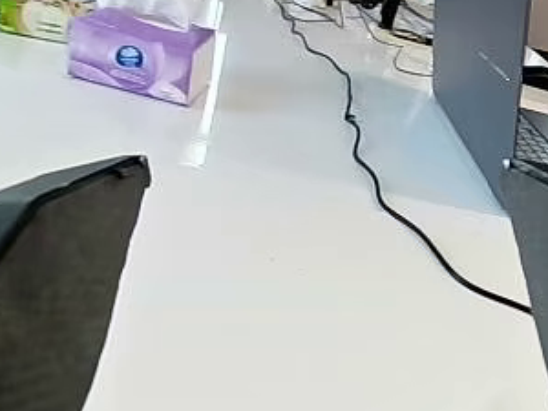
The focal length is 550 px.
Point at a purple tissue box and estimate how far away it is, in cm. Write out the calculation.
Position in the image: (121, 50)
Edge pixels: (131, 91), (146, 22)
Span in pixels = √((146 − 131)² + (91 − 22)²) = 71 px
True span ≈ 7.0 cm
Distance from the camera = focal length × true span / span in pixels = 550 × 7.0 / 71 = 54.2 cm
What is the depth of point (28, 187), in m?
0.07
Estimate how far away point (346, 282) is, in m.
0.37
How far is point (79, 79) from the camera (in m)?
0.56
